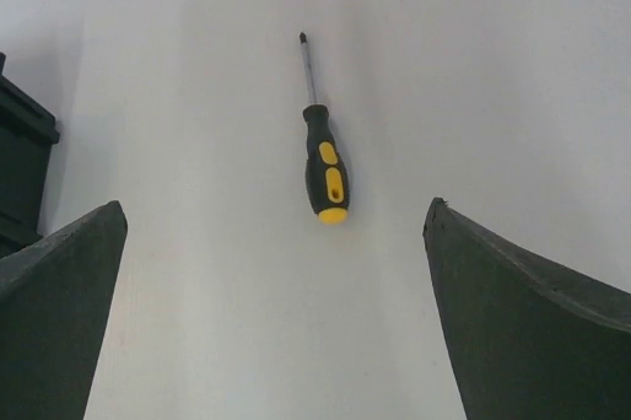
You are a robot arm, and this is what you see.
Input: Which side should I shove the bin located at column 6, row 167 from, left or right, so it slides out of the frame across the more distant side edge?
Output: left
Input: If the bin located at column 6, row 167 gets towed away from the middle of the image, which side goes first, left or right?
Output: left
